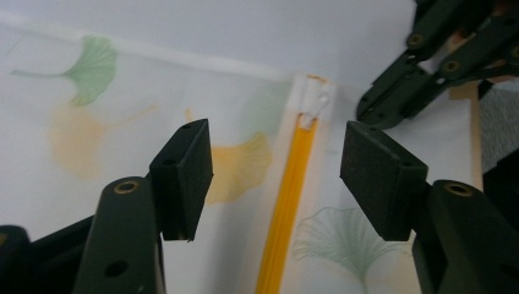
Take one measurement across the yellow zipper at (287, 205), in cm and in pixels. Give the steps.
Actual size ≈ 1.0 cm
Opposite edges: (277, 203), (296, 207)
Size in pixels = sqrt((296 - 277)^2 + (207 - 203)^2) = 19 px
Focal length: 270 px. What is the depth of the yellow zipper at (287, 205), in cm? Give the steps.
Depth = focal length * actual size / size in pixels = 270 * 1.0 / 19 = 14.2 cm
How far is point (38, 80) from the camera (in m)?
0.169
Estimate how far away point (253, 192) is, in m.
0.139
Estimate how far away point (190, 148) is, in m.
0.082
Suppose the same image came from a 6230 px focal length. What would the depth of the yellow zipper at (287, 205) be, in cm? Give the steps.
Depth = focal length * actual size / size in pixels = 6230 * 1.0 / 19 = 327.9 cm
